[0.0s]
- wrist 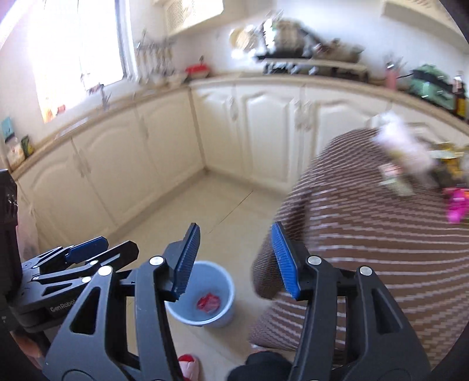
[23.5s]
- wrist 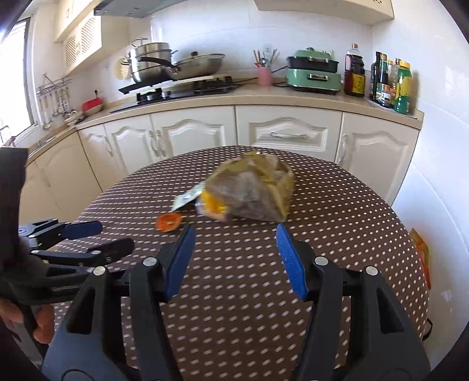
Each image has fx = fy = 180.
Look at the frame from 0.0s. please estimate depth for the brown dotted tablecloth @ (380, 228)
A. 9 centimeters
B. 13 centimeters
B. 13 centimeters

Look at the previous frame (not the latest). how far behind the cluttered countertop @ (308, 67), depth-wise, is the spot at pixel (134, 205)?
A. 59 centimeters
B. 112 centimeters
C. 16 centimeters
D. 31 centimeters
D. 31 centimeters

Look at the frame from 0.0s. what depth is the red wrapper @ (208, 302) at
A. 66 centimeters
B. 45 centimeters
A. 66 centimeters

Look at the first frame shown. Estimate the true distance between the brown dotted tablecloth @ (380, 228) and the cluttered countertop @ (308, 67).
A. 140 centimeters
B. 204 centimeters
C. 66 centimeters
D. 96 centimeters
D. 96 centimeters

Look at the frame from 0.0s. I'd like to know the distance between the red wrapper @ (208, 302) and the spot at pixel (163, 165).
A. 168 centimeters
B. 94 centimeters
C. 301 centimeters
B. 94 centimeters

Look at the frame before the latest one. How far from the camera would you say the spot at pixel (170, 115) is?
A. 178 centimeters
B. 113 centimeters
B. 113 centimeters

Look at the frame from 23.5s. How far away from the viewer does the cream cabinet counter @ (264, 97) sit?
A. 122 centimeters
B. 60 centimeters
B. 60 centimeters

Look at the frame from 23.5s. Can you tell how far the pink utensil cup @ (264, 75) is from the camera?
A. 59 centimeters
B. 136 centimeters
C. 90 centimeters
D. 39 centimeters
C. 90 centimeters

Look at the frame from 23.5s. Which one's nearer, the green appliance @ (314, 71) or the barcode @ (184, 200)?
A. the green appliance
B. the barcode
B. the barcode

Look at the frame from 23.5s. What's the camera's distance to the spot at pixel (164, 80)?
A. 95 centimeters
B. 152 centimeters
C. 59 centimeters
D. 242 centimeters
A. 95 centimeters

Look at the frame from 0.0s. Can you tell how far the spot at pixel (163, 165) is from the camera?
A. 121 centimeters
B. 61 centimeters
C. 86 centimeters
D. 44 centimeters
A. 121 centimeters

